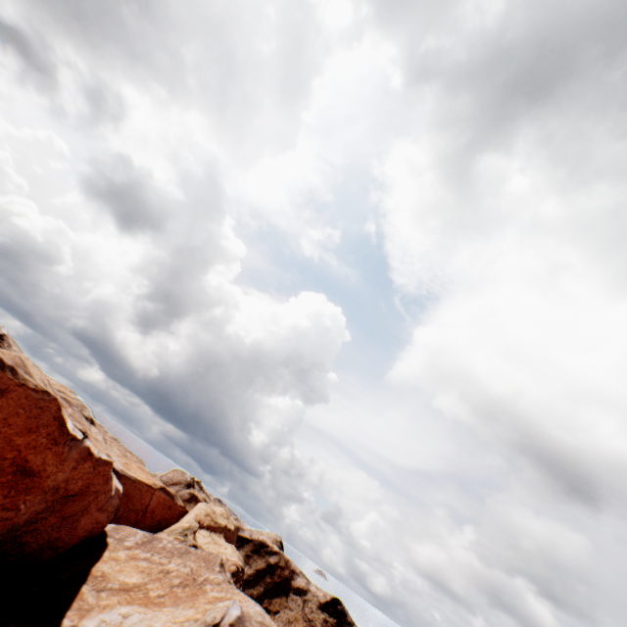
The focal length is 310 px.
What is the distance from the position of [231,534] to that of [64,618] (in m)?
28.5

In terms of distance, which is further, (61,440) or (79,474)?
(79,474)

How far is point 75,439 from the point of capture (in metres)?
16.0

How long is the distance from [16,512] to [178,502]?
25970 millimetres

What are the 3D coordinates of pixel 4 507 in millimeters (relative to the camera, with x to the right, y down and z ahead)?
(-14057, 8844, 14258)

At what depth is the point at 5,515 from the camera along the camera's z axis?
14.5 metres

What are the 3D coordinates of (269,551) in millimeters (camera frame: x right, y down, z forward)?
(-6236, 33983, 44844)

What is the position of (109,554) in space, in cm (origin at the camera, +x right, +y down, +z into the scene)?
(-1372, 1622, 2106)

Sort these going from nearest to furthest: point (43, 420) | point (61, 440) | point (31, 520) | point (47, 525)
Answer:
point (43, 420) → point (61, 440) → point (31, 520) → point (47, 525)

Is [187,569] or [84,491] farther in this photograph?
[187,569]

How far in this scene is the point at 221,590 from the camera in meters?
20.0

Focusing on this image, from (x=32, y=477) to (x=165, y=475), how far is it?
46232mm

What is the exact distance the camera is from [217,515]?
40.8m

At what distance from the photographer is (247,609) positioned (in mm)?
18625

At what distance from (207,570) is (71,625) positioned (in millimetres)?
8456

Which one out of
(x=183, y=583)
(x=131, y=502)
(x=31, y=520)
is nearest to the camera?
(x=31, y=520)

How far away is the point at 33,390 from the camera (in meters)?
12.7

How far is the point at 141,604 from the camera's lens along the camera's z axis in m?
17.6

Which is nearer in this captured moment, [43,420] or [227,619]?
[43,420]

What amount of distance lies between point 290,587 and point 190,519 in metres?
18.5

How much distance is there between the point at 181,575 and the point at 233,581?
15.0m

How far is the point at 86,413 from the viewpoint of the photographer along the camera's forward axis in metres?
43.3

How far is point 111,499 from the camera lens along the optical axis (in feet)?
74.1
